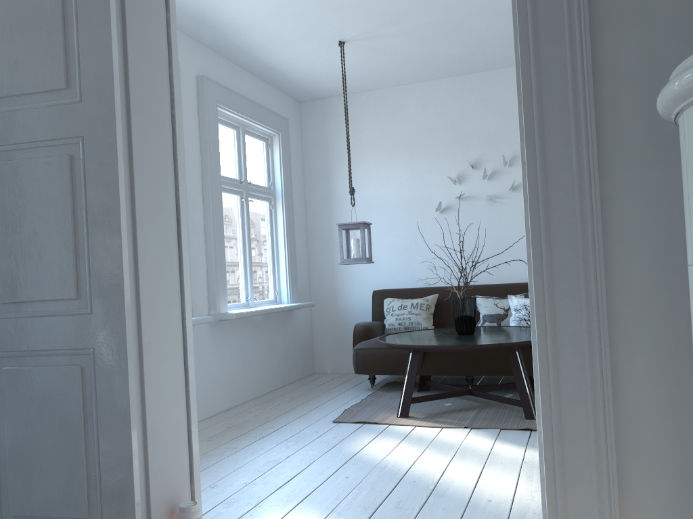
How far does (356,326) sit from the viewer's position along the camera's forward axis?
5.22 m

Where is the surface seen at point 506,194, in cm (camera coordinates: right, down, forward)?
(147, -70, 551)

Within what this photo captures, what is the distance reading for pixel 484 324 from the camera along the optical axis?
5.10 meters

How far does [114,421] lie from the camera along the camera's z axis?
2.00 m

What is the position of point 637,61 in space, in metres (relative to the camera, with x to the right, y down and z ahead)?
(0.74, -0.53, 1.53)

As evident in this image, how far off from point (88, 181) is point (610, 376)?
1714 mm

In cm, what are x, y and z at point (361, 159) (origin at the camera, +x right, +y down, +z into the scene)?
(15, -111, 600)

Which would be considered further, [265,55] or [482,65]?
[482,65]

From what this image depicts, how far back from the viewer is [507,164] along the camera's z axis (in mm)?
5466

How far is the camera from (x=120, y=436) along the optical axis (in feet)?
6.54

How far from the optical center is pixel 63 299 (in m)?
2.04

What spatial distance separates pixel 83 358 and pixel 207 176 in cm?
263

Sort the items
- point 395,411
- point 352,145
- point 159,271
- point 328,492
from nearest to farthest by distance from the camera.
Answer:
point 159,271 → point 328,492 → point 395,411 → point 352,145

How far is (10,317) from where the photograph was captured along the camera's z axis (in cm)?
208

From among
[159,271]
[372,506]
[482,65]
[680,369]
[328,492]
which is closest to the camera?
[680,369]

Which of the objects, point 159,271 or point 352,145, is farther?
point 352,145

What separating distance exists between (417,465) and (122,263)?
1803mm

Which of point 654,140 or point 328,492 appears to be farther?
point 328,492

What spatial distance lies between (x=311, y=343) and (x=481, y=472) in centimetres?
345

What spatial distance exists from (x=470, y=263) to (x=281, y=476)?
3243 millimetres

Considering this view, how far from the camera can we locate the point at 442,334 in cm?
447

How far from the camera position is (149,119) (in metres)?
2.17

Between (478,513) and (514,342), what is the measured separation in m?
1.54
